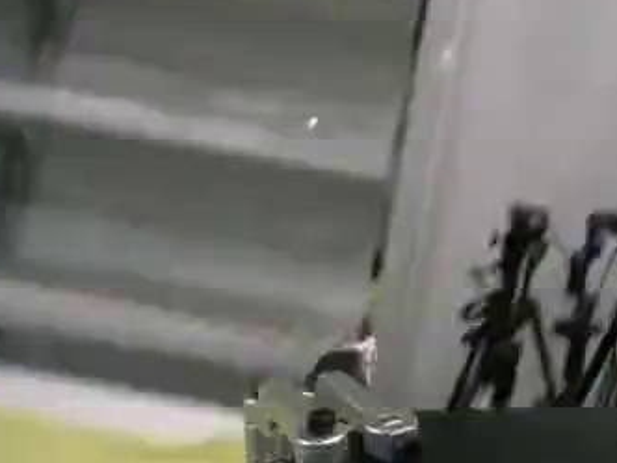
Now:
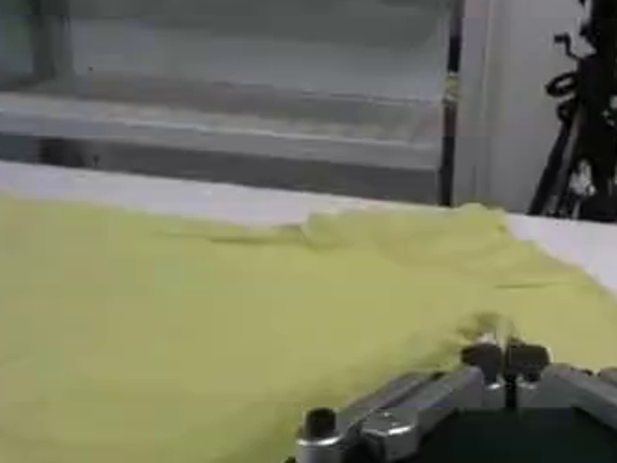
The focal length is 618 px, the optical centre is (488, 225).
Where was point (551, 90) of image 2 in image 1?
[464, 314]
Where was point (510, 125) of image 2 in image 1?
[427, 340]
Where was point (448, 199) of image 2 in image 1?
hidden
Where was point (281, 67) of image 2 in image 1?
[220, 269]
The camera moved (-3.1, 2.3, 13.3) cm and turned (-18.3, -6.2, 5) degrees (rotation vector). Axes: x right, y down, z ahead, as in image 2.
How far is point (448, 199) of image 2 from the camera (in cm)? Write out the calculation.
Match in image 1: hidden, so can't triangulate
Depth by eye ≈ 91.1 cm
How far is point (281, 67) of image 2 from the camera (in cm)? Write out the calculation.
Match in image 1: (220, 269)
Lens distortion: small
Corrected for the turn = (220, 269) rotated by (18.3, 6.2, -5) degrees = (288, 91)
Parallax in y = 91 - 67 = 24 px
Pixels from centre = 91 - 225 = -134 px
Depth = (focal length · move down - pixels from centre · move ahead) / parallax = (618 · 2.3 - (-134) · 13.3) / 24 = (1421.4 - (-1782.2)) / 24 = 3203.6 / 24 = 133.5 cm
